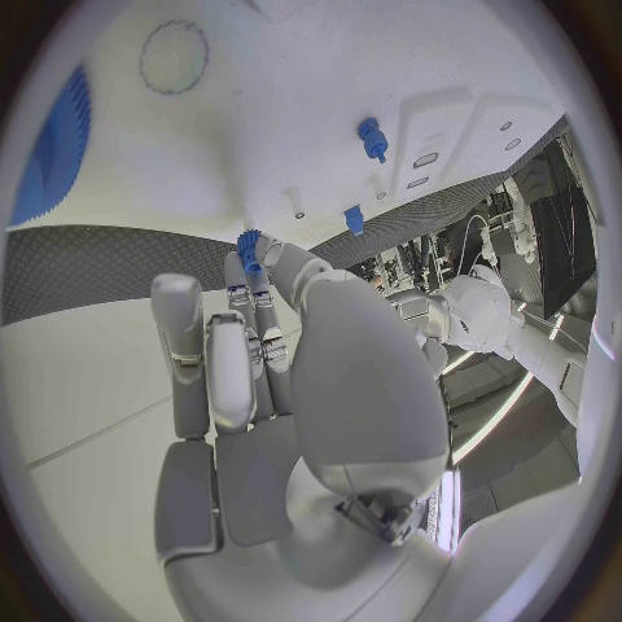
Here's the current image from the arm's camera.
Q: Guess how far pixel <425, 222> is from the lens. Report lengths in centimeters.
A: Pixel <425, 222> is at a depth of 35.0 cm.
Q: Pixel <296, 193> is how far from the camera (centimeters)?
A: Pixel <296, 193> appears at a camera distance of 13.1 cm.
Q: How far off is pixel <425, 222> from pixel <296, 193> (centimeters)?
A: The distance of pixel <296, 193> from pixel <425, 222> is about 38.3 cm.
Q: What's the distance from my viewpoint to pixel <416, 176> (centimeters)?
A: From the viewpoint of this photo, pixel <416, 176> is 13.4 cm away.
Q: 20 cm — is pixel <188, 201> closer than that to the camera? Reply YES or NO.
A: YES
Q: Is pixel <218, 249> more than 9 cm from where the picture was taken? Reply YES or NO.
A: YES
